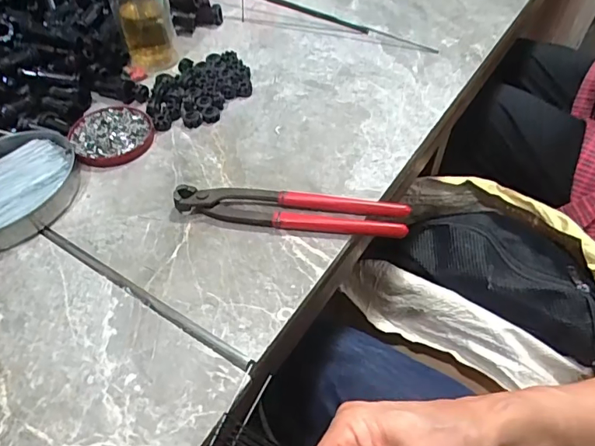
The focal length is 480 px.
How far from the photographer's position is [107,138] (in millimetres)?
477

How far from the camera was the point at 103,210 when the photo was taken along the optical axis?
1.403 feet

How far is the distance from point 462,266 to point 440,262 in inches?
1.06

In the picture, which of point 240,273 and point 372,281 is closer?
point 240,273

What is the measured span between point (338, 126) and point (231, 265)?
0.660ft

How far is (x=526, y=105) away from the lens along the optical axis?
72.5 cm

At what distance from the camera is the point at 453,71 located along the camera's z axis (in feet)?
1.823

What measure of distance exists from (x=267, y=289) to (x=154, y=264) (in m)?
0.097

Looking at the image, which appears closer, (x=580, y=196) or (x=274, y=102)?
(x=274, y=102)

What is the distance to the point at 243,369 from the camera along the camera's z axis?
33.3 centimetres

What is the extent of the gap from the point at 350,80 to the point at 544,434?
1.319 feet

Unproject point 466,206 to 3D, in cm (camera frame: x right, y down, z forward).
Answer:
(23.8, -2.4, 67.2)

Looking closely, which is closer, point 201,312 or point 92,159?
point 201,312

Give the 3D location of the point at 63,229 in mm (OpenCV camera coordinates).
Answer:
(-204, 6, 415)

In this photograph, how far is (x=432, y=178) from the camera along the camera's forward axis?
62.6cm

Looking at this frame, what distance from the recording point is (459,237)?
2.001 ft

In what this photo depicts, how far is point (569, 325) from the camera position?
0.554 m

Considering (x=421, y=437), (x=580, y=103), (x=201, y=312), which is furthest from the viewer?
(x=580, y=103)

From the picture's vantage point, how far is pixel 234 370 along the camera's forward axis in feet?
1.087

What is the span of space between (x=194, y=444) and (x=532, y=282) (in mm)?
438

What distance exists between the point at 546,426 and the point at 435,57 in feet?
1.418

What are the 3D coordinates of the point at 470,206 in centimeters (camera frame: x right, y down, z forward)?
(24.4, -2.4, 67.2)

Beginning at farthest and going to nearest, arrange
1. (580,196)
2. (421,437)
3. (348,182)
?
(580,196) → (348,182) → (421,437)
